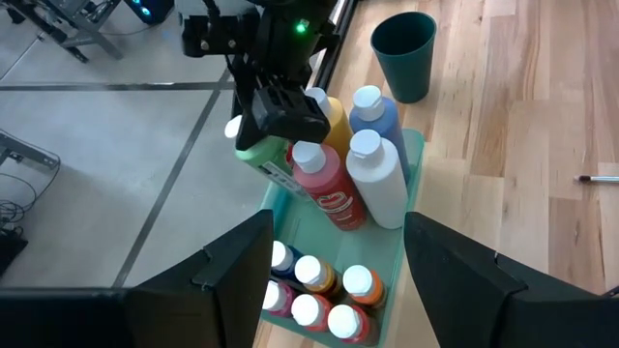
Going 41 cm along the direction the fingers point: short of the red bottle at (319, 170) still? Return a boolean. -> False
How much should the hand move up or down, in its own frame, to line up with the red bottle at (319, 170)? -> 4.0 cm down
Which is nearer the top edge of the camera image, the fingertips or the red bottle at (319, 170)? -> The red bottle at (319, 170)
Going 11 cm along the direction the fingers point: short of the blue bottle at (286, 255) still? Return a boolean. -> True
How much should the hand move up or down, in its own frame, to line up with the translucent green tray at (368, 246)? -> 16.1 cm down
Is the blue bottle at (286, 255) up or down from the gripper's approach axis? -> Down
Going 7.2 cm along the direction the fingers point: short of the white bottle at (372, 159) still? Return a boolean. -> True
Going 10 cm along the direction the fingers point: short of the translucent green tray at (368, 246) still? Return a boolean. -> True
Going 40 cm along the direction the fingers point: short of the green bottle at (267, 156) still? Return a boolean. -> False
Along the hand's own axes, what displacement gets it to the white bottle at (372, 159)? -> 4.2 cm right, 2.4 cm down, 16.4 cm forward
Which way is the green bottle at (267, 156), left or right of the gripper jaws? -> left
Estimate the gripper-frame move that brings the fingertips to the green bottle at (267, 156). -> 5.6 cm left, 3.3 cm down, 20.9 cm forward
